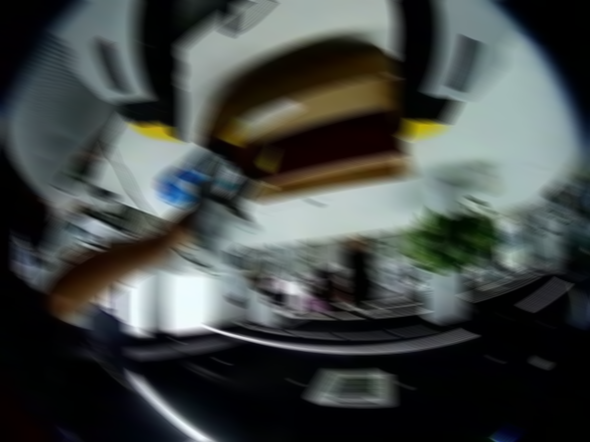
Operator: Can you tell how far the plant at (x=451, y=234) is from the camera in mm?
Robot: 415 mm
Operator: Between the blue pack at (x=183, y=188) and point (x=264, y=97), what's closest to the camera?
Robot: Point (x=264, y=97)
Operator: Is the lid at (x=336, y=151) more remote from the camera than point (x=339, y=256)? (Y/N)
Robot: N
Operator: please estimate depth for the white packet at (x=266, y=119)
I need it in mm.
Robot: 247 mm
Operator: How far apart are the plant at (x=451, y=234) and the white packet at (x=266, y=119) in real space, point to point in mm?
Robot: 556 mm
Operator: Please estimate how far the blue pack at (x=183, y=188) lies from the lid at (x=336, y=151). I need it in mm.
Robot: 395 mm
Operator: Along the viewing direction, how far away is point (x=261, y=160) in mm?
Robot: 308 mm
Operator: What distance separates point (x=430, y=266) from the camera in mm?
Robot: 518 mm
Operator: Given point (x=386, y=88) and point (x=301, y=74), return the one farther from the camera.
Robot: Point (x=386, y=88)
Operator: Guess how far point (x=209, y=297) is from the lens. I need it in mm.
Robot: 5449 mm
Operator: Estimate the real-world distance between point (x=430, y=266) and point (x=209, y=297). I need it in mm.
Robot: 6157 mm
